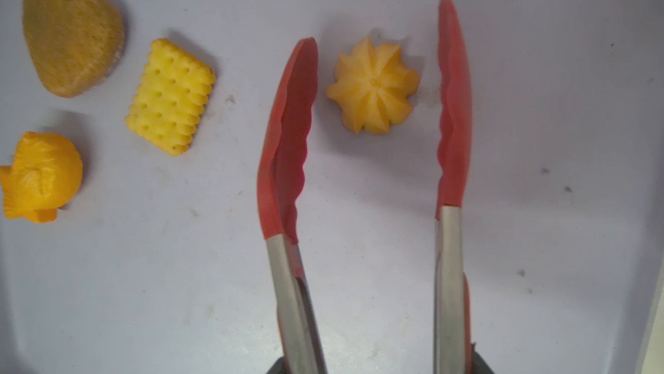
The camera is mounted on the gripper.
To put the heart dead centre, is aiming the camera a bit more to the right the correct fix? No.
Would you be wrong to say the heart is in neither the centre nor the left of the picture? Yes.
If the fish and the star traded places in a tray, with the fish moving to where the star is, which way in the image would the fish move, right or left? Right.
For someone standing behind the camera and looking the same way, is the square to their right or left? Left.
